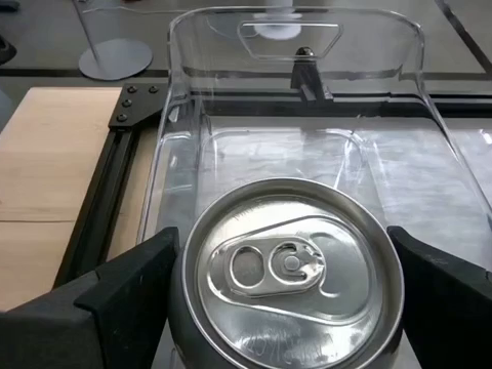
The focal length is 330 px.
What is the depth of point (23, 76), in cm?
190.2
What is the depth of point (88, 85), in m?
1.851
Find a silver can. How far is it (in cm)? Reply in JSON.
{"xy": [288, 292], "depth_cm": 8.5}
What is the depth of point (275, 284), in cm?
8.5
